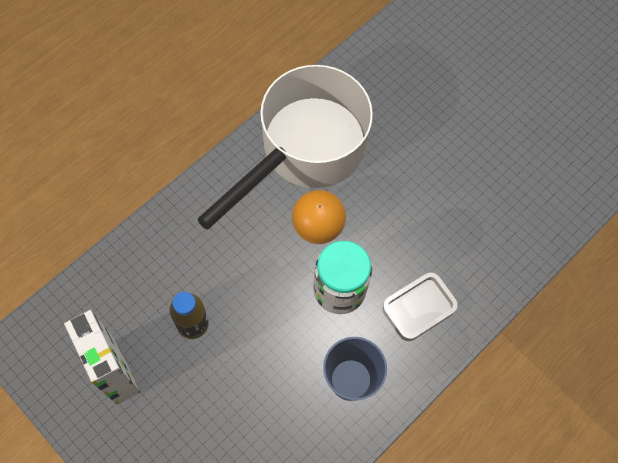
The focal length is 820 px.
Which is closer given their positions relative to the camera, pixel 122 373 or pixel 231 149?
pixel 122 373

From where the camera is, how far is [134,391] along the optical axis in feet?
3.769

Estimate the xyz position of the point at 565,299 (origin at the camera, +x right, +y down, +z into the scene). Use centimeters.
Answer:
(63.1, 16.8, 200.8)

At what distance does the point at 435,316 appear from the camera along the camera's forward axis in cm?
121.8

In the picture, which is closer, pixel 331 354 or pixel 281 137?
pixel 331 354

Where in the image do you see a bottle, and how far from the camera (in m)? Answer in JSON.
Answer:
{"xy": [188, 315], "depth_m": 1.117}

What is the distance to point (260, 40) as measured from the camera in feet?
7.433

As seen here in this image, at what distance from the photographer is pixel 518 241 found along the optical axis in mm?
1269

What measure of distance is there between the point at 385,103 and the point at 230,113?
0.895 metres

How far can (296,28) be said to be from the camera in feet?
7.492

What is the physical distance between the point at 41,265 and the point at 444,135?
1136 millimetres

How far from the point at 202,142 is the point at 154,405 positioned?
3.595 feet

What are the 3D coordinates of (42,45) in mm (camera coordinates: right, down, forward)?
(-733, -514, 2243)

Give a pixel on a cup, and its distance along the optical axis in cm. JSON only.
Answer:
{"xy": [354, 368], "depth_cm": 118.5}

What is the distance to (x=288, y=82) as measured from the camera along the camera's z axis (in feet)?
4.212

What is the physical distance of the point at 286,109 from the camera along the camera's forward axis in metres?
1.341

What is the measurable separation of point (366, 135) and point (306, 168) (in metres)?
0.103

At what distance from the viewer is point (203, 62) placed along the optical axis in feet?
7.334

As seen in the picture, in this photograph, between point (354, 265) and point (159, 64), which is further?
point (159, 64)
